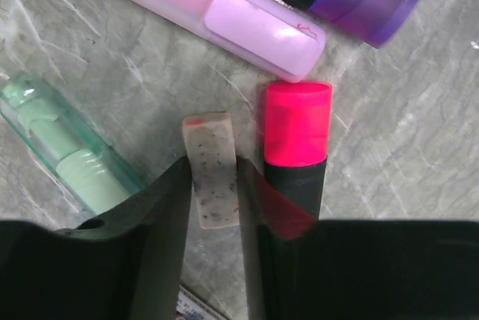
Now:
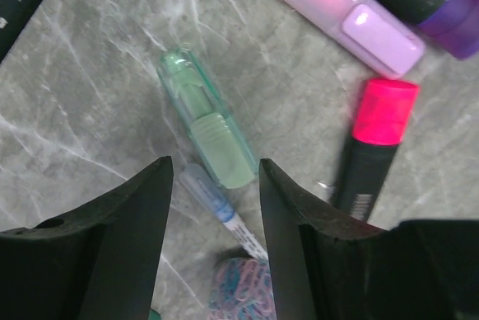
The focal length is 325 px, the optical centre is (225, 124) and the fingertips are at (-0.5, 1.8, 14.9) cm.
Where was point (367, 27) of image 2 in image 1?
[237, 20]
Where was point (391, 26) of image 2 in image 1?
[269, 15]
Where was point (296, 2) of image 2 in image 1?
out of view
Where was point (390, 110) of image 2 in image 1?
[303, 121]
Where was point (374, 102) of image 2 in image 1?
[280, 114]
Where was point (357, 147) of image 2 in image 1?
[274, 172]
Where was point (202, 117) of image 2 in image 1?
[68, 157]
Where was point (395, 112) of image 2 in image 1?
[310, 123]
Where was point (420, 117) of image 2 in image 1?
[351, 124]
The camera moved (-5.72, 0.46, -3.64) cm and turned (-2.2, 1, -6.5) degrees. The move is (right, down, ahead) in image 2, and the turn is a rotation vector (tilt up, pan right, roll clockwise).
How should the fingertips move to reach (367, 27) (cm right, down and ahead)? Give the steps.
In image 1: (237, 20)
Lens distortion: small
Without the rotation = (237, 20) rotated by (2.2, -1, 6.5) degrees = (244, 8)
Disparity in x = 244 - 367 = -123 px
Pixels from centre = 244 - 225 = 19 px
Depth = (focal length * move right - pixels from centre * move ahead) / disparity = (325 * (-5.72) - 19 * (-3.64)) / (-123) = (-1859 - (-69.16)) / (-123) = -1789.84 / (-123) = 14.6 cm
Right of the camera = (x - centre x) * depth / focal length = (367 - 225) * 14.6 / 325 = 6.4 cm
Down from the camera = (y - centre y) * depth / focal length = (27 - 124) * 14.6 / 325 = -4.4 cm
Offset = (right, down, depth) - fingertips = (6.4, -4.4, 14.6) - (-0.5, 1.8, 14.9) = (6.9, -6.2, -0.3) cm
Between the fingers? no
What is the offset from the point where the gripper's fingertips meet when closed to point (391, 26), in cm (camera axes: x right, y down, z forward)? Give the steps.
In image 1: (269, 15)
Lens distortion: small
Without the rotation = (269, 15) rotated by (2.2, -1, 6.5) degrees = (277, 7)
Disparity in x = 277 - 391 = -114 px
Pixels from centre = 277 - 225 = 52 px
Depth = (focal length * move right - pixels from centre * move ahead) / disparity = (325 * (-5.72) - 52 * (-3.64)) / (-114) = (-1859 - (-189.28)) / (-114) = -1669.72 / (-114) = 14.6 cm
Right of the camera = (x - centre x) * depth / focal length = (391 - 225) * 14.6 / 325 = 7.5 cm
Down from the camera = (y - centre y) * depth / focal length = (26 - 124) * 14.6 / 325 = -4.4 cm
Offset = (right, down, depth) - fingertips = (7.5, -4.4, 14.6) - (-0.5, 1.8, 14.9) = (8.0, -6.2, -0.3) cm
Between the fingers? no
